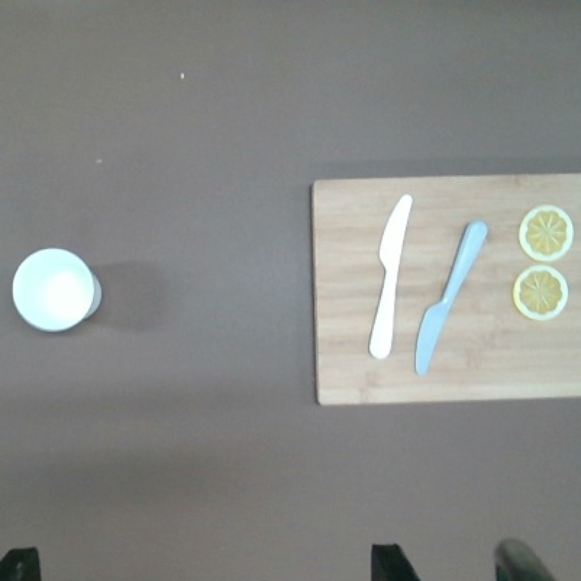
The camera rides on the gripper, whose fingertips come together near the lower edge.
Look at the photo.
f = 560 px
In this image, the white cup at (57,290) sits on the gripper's left.
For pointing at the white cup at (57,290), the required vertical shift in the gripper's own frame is up.
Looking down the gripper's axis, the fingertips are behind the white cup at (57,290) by 14.8 in.
